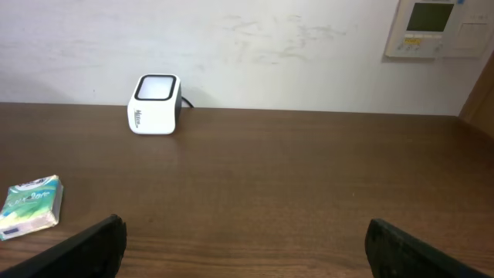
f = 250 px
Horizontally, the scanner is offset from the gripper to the left.
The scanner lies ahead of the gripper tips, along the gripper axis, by 0.387 m.
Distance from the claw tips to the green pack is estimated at 0.315 m.
